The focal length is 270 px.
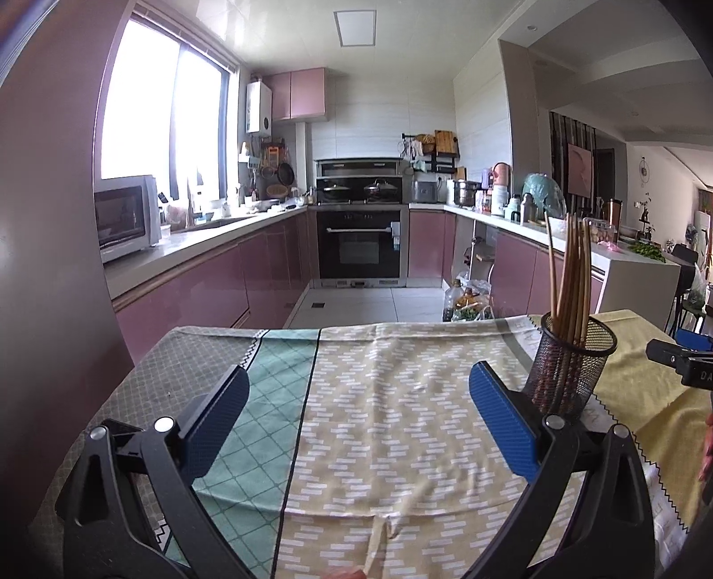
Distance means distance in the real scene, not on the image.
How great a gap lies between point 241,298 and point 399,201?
1.887 metres

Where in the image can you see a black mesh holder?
(571, 365)

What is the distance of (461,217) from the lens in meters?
1.997

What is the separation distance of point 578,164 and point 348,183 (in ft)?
10.080

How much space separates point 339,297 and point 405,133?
186.9 centimetres

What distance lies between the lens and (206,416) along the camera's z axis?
0.071 meters

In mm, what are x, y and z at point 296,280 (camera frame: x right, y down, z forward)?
(-474, -58, 2060)

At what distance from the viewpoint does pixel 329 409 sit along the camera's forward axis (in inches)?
10.21

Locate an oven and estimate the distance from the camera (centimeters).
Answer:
(361, 241), 246.7 centimeters

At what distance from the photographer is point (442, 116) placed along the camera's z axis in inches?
98.63

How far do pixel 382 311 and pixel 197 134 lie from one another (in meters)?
2.051

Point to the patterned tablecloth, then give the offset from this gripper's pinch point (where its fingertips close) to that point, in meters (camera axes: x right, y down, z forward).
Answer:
(379, 401), offset (0.022, 0.083, 0.138)

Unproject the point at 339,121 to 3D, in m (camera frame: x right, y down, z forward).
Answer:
(-0.204, -1.790, 2.560)

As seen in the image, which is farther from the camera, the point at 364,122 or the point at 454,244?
the point at 364,122

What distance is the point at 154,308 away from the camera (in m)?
0.562

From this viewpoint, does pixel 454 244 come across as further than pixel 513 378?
Yes

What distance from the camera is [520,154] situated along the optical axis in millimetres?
1518

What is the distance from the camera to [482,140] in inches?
77.71

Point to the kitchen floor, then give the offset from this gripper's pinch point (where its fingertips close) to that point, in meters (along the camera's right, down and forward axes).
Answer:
(357,303), offset (-0.013, 0.094, 2.158)

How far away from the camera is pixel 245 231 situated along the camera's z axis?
3.748 ft

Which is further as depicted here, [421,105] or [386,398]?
[421,105]
